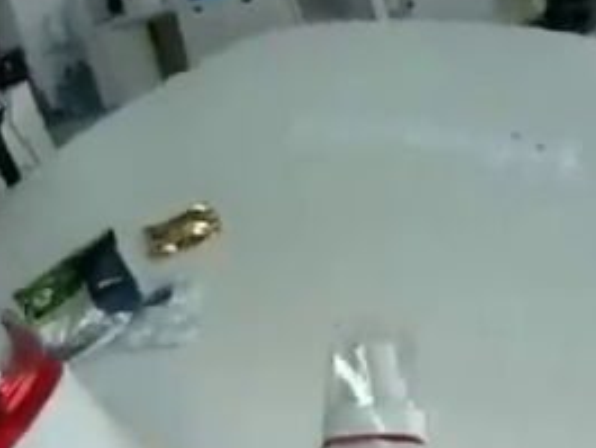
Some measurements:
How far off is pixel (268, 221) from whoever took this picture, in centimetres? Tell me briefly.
Pixel (268, 221) appears at a camera distance of 38.2 cm.

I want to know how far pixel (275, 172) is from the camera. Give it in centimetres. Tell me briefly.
The range from the camera to pixel (275, 172) is 45.4 cm.

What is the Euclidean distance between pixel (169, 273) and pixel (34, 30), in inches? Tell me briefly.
A string stretched from pixel (169, 273) to pixel (34, 30) would measure 170.1 in.

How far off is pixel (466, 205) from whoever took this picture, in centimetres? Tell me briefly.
In camera coordinates, pixel (466, 205) has a depth of 34.4 cm.

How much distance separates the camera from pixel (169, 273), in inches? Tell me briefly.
The estimated depth of pixel (169, 273) from the camera is 14.0 in.

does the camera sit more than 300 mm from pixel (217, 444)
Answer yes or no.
no

